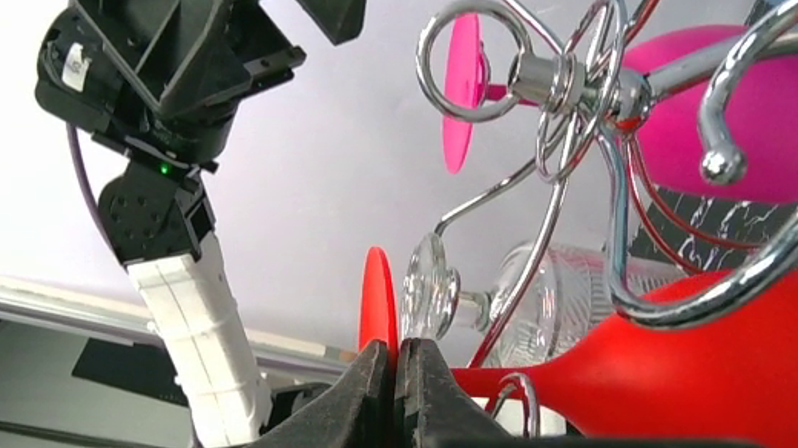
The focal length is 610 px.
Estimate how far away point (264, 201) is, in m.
0.781
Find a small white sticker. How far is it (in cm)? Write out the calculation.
Pixel: (75, 66)
Edge pixels: (70, 88), (82, 46)
Size in pixels = √((82 − 70)² + (88 − 46)²) = 44 px
Actual size ≈ 2.8 cm
Depth = focal length × actual size / size in pixels = 610 × 2.8 / 44 = 38.8 cm
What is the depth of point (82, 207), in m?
0.770
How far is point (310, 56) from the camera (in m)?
0.690
